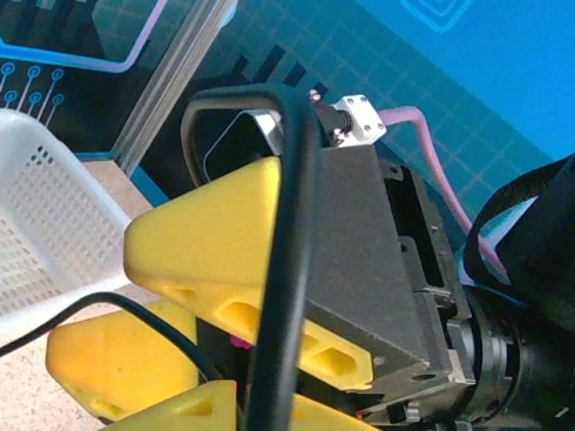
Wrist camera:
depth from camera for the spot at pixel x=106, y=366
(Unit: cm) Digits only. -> 17.7
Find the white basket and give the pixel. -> x=69, y=185
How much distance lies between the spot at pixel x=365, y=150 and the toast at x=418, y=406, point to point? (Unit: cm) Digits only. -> not found
